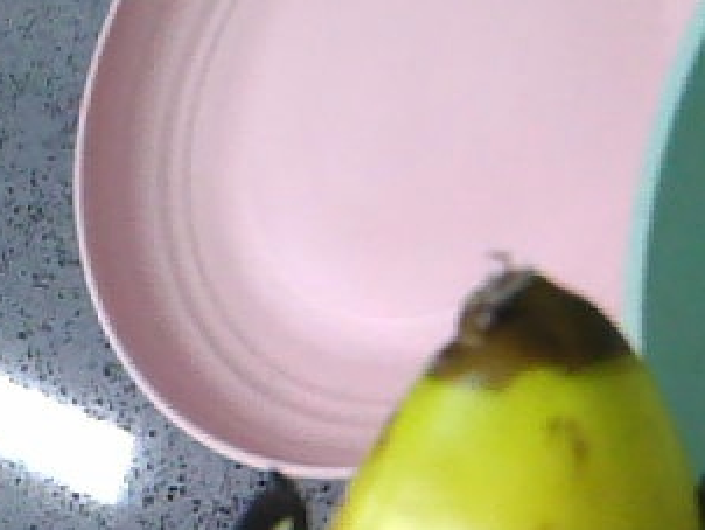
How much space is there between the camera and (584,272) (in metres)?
0.25

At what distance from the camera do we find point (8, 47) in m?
0.41

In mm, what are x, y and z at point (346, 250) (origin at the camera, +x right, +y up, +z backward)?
(-1, 4, -295)

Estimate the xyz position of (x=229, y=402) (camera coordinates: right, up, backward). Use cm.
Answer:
(-3.0, -3.5, -29.1)

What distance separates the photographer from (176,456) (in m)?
0.32

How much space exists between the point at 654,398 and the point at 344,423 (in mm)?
183

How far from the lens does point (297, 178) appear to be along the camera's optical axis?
312 mm

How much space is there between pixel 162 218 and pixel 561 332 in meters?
0.25

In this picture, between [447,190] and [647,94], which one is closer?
[647,94]

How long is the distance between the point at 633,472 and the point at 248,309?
0.23 m

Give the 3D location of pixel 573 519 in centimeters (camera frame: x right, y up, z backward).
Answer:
(1.6, -1.9, -8.4)

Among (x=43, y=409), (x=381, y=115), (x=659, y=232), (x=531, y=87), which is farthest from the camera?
(x=43, y=409)

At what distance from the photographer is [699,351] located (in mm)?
161

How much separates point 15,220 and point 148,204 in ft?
0.23

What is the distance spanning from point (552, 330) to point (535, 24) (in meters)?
0.20

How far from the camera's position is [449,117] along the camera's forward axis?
0.938 feet

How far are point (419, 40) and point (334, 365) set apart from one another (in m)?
0.09

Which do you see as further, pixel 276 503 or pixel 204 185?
pixel 204 185

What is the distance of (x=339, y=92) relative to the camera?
12.24 inches

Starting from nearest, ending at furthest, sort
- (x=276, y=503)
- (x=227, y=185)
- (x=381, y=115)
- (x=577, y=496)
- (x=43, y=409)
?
(x=577, y=496) < (x=276, y=503) < (x=381, y=115) < (x=227, y=185) < (x=43, y=409)

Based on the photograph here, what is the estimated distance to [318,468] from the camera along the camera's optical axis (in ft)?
0.84

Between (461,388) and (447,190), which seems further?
(447,190)

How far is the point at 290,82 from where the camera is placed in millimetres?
323
